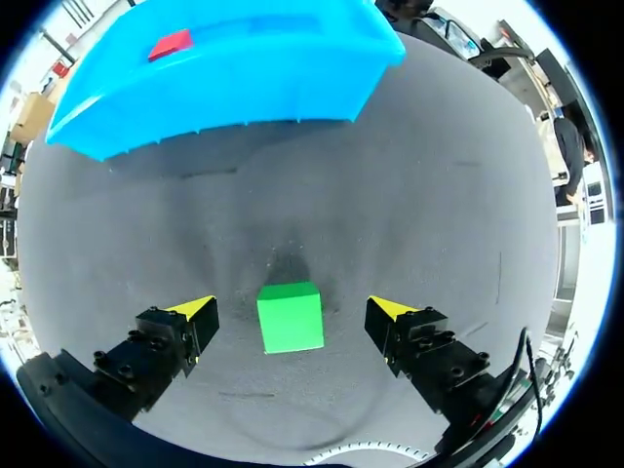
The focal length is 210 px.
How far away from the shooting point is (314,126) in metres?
0.121

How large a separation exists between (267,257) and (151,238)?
80mm

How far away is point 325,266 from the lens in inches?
4.57

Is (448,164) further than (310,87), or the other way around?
(448,164)

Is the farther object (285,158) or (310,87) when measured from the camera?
(285,158)

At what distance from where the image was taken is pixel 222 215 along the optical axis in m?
0.114

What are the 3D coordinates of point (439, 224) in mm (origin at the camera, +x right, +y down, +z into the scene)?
(98, -2, 122)

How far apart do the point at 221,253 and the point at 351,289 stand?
79 mm

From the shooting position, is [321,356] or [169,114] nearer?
[169,114]

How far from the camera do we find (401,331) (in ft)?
0.226

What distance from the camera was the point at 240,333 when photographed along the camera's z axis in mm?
111

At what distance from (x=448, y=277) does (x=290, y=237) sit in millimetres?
119

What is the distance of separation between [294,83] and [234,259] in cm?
10.1

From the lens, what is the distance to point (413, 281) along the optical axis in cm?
11.9

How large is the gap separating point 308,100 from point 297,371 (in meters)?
0.166

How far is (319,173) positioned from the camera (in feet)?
0.391

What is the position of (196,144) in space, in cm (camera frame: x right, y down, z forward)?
(-6.8, -5.5, 11.6)

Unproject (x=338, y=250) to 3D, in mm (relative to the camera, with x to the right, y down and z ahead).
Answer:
(22, 13, 117)

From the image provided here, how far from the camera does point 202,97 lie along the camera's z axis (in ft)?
0.269

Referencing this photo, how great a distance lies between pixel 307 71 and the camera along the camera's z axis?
7.5 centimetres

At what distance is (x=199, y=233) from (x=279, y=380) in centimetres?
10.9
